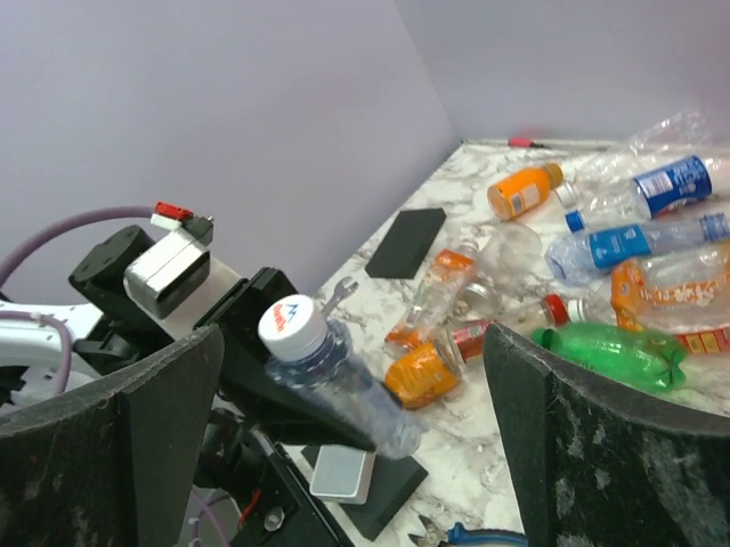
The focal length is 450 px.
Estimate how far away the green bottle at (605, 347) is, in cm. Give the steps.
Actual size ≈ 15.2 cm
Endpoints: (541, 328), (680, 370)
Apparent size = √((680 - 541)² + (370 - 328)²) = 145 px
Depth = focal length × actual size / apparent size = 450 × 15.2 / 145 = 47.2 cm
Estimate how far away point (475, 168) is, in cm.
91.8
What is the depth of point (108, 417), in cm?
8.5
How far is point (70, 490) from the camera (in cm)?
7.4
